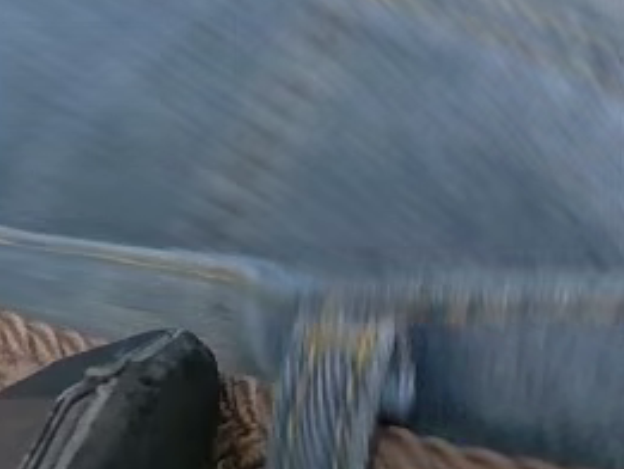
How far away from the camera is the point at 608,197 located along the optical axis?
4.45 inches

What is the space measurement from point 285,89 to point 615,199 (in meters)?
0.051

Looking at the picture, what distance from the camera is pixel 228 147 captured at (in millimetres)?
137

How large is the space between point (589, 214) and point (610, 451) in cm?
3.0

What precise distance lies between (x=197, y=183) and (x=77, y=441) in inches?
2.58

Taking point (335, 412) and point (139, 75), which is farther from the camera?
point (139, 75)

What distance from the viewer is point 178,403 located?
0.087 meters

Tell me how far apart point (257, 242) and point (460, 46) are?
39 mm

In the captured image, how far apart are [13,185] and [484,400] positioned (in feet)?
0.267

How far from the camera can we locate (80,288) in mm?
126

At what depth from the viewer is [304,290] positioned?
0.373 feet

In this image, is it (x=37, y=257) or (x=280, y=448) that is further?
(x=37, y=257)

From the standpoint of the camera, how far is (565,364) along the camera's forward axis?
105 mm

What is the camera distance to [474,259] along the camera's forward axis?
0.375 ft

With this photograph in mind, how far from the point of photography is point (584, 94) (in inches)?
4.67

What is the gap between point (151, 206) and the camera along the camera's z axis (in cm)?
13.6

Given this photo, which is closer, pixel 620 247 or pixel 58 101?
pixel 620 247

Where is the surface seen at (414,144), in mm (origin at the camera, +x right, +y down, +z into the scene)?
(14, -12, 126)

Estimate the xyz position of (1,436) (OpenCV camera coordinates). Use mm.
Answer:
(-23, 15, 75)

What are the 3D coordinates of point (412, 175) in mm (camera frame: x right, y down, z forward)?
(13, -8, 124)
